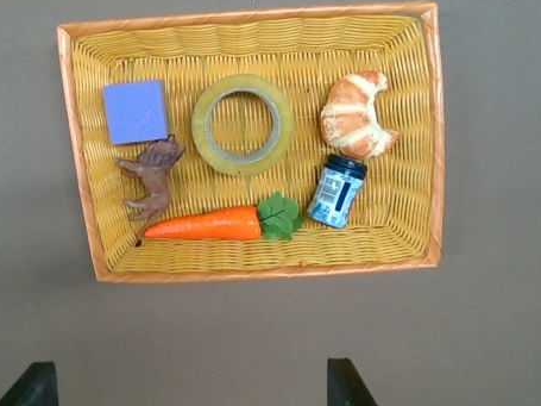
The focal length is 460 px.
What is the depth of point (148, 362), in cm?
60.9
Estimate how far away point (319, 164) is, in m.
0.56
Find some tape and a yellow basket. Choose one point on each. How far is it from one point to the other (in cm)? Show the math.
Tape: pixel (233, 164), depth ~ 51.2 cm
Yellow basket: pixel (304, 48), depth ~ 52.4 cm
Difference across the image ~ 15.7 cm
Depth difference = 52.4 - 51.2 = 1.2 cm
Straight-line distance = sqrt(difference across the image**2 + depth difference**2) = sqrt(15.7**2 + 1.2**2) = 15.7 cm
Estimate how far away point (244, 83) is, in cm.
49.5
